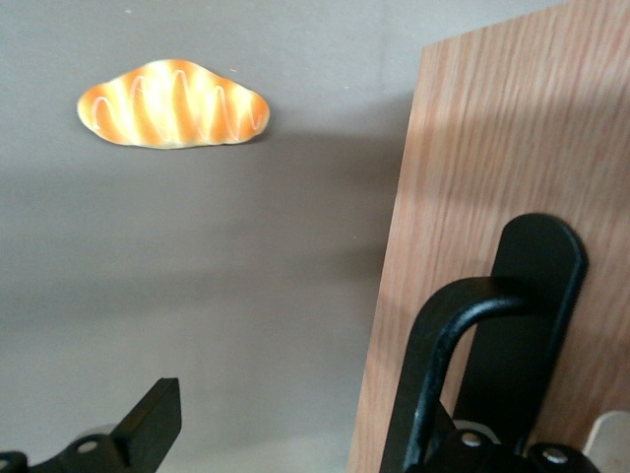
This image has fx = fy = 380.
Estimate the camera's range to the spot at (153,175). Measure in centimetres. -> 31.7
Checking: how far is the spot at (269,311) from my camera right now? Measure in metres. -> 0.384
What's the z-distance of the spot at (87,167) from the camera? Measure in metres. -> 0.303
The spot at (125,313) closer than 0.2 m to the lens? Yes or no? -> no
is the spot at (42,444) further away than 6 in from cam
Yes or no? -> yes
